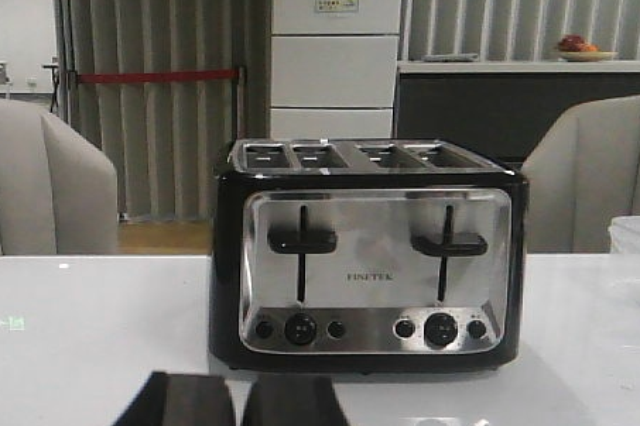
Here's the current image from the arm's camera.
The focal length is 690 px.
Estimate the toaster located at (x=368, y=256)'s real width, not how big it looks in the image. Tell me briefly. Probably around 25.2 cm.
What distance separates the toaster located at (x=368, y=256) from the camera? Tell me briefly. It's 56.0 cm away.
